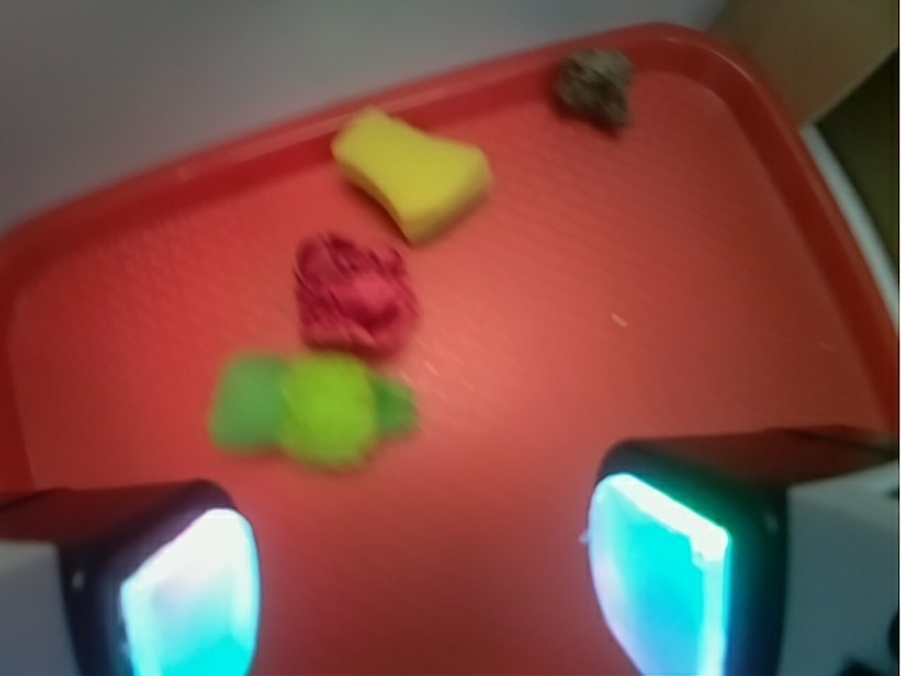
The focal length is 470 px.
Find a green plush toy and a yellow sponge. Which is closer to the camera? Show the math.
Green plush toy: pixel (320, 407), depth ≈ 16.2 cm
Yellow sponge: pixel (427, 176), depth ≈ 18.9 cm
Depths: 16.2 < 18.9
Answer: green plush toy
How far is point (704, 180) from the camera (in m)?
0.22
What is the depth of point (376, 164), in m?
0.19
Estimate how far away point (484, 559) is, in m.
0.18
